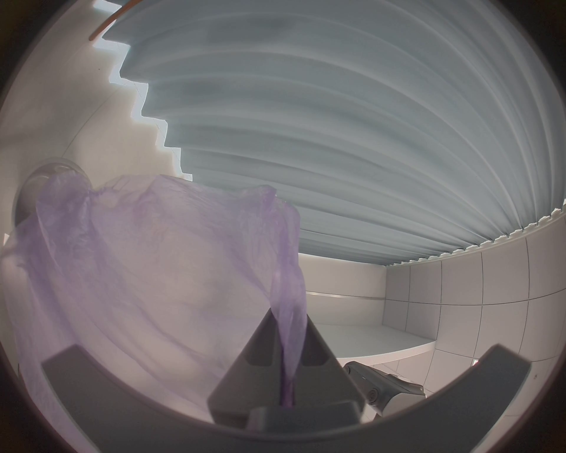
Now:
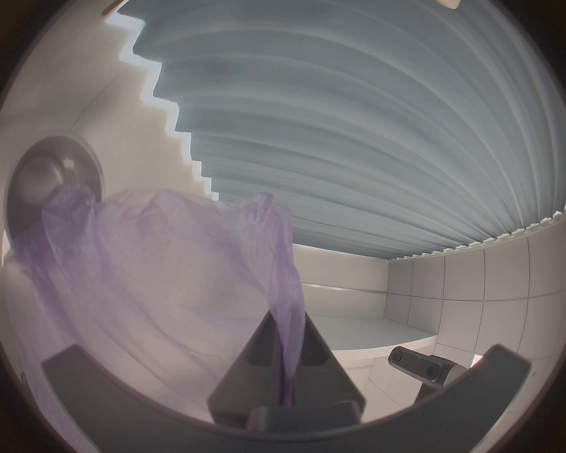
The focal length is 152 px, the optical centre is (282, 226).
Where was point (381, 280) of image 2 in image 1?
[379, 287]
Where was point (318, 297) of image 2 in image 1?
[315, 304]
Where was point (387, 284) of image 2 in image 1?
[385, 290]
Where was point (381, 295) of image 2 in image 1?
[379, 301]
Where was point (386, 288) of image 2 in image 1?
[384, 294]
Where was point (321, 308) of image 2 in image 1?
[318, 315]
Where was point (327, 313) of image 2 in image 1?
[324, 321]
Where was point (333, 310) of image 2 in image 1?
[330, 317]
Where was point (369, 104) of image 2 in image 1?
[344, 113]
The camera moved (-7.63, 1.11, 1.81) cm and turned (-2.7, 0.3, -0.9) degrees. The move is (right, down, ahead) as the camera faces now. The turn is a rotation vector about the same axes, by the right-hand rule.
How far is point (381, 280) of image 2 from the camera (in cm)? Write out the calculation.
Match in image 1: (379, 287)
Lens distortion: too large to triangulate
Depth by eye ≈ 220.8 cm
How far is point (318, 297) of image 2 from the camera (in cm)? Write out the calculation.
Match in image 1: (315, 304)
Lens distortion: too large to triangulate
Depth by eye ≈ 211.9 cm
